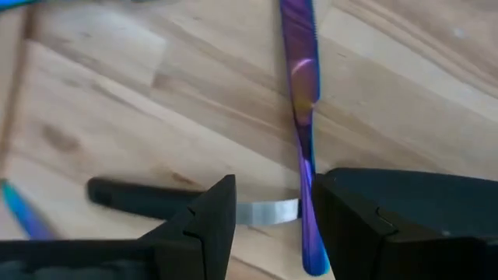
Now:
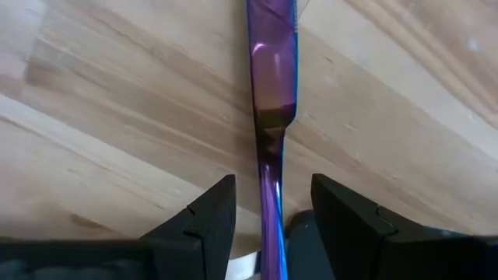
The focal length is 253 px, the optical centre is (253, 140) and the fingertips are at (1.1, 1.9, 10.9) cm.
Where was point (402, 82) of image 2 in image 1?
[403, 66]
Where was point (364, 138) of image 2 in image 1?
[377, 111]
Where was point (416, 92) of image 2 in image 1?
[415, 73]
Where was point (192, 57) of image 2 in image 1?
[250, 62]
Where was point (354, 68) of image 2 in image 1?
[362, 59]
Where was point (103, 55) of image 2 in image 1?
[197, 67]
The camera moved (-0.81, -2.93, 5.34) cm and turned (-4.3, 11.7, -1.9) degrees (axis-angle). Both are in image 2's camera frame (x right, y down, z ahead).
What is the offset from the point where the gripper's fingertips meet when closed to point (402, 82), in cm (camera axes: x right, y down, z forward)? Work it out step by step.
In image 1: (403, 66)
Lens distortion: small
With the camera's turn undone = (403, 66) rotated by (4.3, -11.7, 1.9) degrees = (345, 57)
Parallax in x = 345 - 402 = -57 px
Pixels from centre = 345 - 253 = 92 px
Depth = (focal length × move right - pixels from centre × move ahead) / parallax = (253 × (-0.81) - 92 × 5.34) / (-57) = (-204.93 - 491.28) / (-57) = -696.21 / (-57) = 12.2 cm
Right of the camera ≈ 7.3 cm
Down from the camera ≈ -2.9 cm
Offset = (right, down, depth) - fingertips = (7.3, -2.9, 12.2) - (1.1, 1.9, 10.9) = (6.2, -4.8, 1.3) cm
Between the fingers? no
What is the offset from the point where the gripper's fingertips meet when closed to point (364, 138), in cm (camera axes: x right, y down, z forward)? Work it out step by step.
In image 1: (377, 111)
Lens distortion: small
With the camera's turn undone = (377, 111) rotated by (4.3, -11.7, 1.9) degrees = (320, 97)
Parallax in x = 320 - 364 = -44 px
Pixels from centre = 320 - 253 = 67 px
Depth = (focal length × move right - pixels from centre × move ahead) / parallax = (253 × (-0.81) - 67 × 5.34) / (-44) = (-204.93 - 357.78) / (-44) = -562.71 / (-44) = 12.8 cm
Right of the camera = (x - centre x) × depth / focal length = (364 - 253) × 12.8 / 253 = 5.6 cm
Down from the camera = (y - centre y) × depth / focal length = (138 - 140) × 12.8 / 253 = -0.1 cm
Offset = (right, down, depth) - fingertips = (5.6, -0.1, 12.8) - (1.1, 1.9, 10.9) = (4.5, -2.0, 1.9) cm
Between the fingers? no
